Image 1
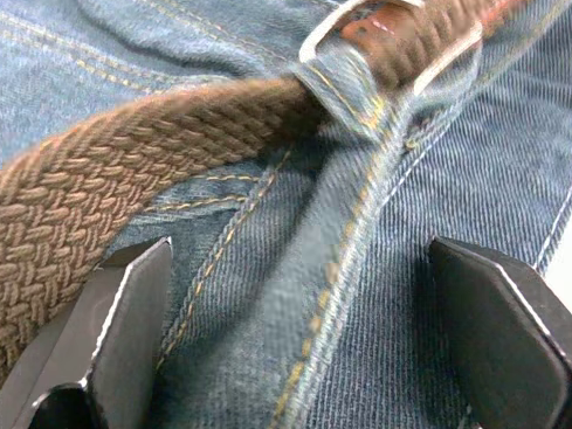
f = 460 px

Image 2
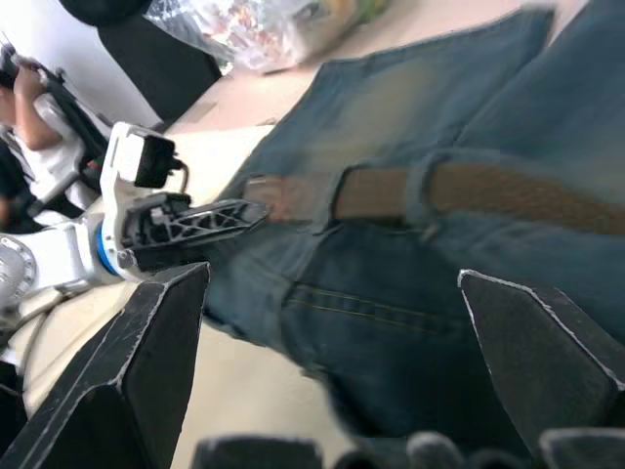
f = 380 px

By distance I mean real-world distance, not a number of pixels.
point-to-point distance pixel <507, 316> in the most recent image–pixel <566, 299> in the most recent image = 12 mm
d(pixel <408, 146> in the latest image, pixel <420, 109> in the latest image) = 46 mm
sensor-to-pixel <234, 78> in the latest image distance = 723 mm
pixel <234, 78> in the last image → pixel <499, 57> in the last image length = 541 mm
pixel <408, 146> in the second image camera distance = 286 mm
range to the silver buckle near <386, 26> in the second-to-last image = 116 mm
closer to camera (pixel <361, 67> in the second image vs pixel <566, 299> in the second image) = Pixel <566, 299> in the second image
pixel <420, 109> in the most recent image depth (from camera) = 311 mm
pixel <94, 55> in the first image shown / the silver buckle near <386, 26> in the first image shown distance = 82 mm
